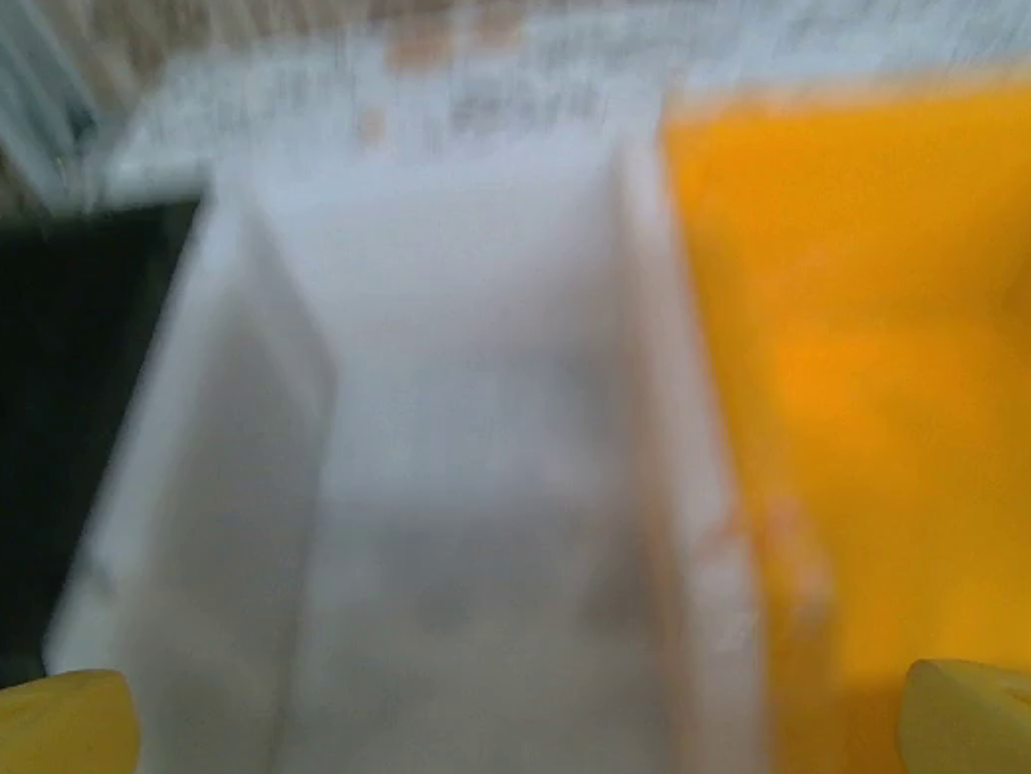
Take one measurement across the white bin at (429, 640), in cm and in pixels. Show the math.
Actual size ~ 12.2 cm
Opposite edges: (84, 543), (728, 512)
Size in the image = sqrt((728 - 84)**2 + (543 - 512)**2) = 645 px
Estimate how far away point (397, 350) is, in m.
0.272
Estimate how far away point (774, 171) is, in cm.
20.8
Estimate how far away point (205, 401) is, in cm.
18.6
